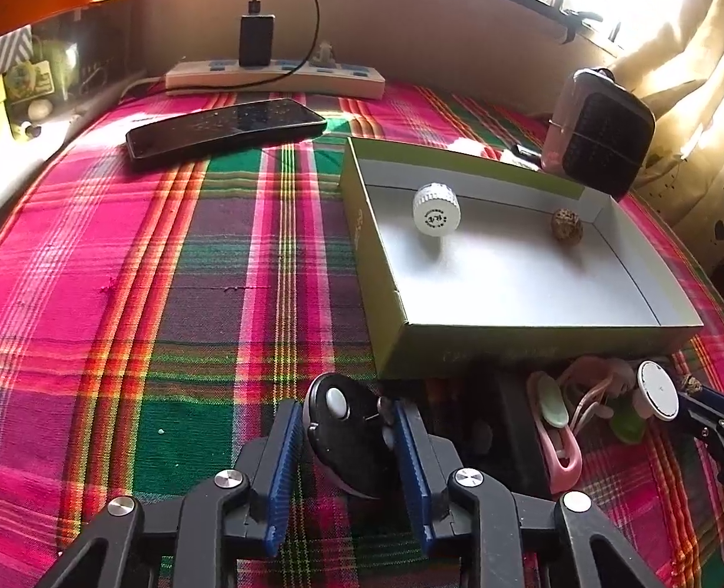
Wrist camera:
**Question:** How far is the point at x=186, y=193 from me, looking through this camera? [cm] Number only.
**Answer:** 20.1

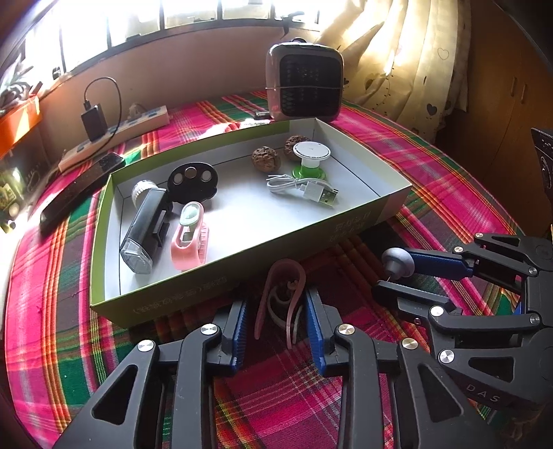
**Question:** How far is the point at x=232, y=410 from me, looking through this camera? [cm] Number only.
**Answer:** 8.2

